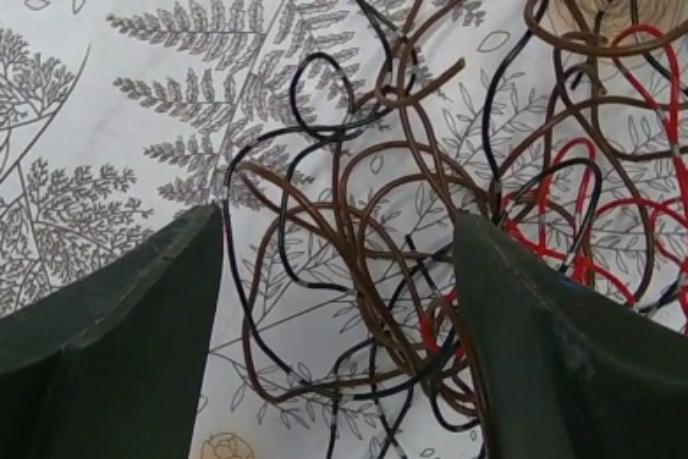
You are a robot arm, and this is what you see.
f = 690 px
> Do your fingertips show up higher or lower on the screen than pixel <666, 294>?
Higher.
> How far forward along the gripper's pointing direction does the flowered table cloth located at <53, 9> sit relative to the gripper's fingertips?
0.07 metres.
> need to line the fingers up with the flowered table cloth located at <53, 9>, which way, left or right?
Left.
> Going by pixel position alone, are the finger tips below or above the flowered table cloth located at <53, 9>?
Below.
